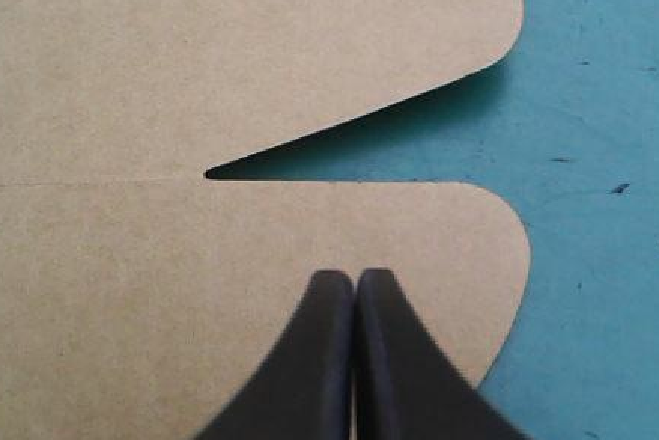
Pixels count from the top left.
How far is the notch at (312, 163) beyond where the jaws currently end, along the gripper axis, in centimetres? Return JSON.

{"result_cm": 11.0}

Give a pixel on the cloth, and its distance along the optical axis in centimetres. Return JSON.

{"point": null, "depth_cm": null}

